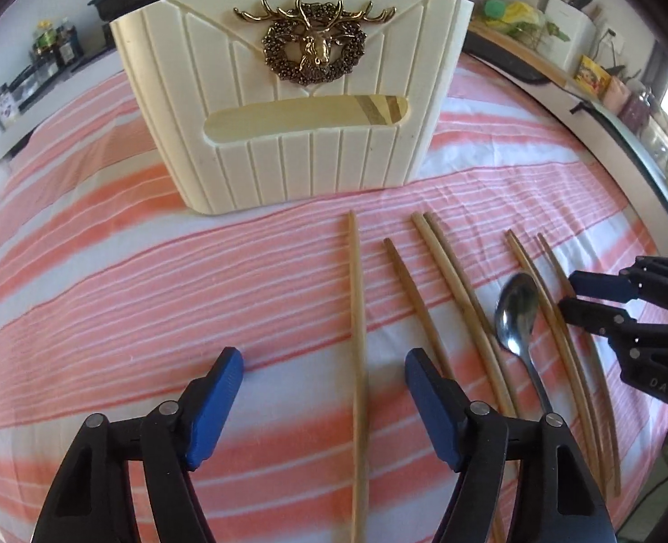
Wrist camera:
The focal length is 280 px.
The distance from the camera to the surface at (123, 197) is 15.2 cm.
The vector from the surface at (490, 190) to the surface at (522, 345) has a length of 11.5 cm.
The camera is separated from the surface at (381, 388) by 11.2 cm.
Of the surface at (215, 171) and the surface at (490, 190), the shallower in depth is the surface at (215, 171).
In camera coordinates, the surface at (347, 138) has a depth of 12.6 cm.
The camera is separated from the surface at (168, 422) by 6.1 cm.
